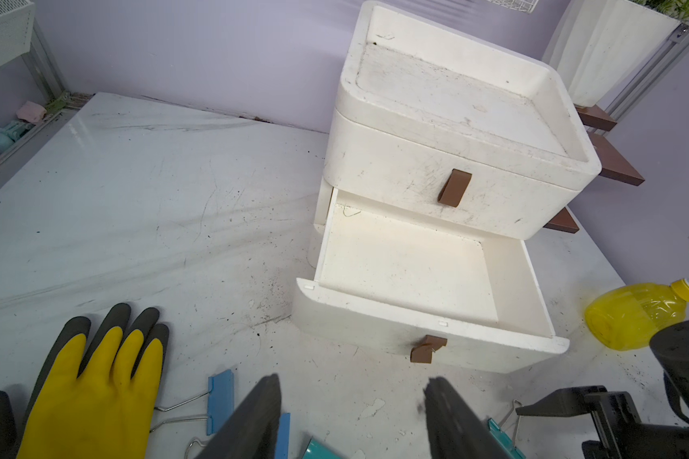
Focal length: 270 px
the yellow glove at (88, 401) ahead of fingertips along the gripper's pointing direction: 9 centimetres
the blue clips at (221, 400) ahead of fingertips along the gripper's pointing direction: 12 centimetres
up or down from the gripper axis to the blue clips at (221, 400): down
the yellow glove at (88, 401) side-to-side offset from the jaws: left: 24 centimetres
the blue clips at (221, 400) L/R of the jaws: left
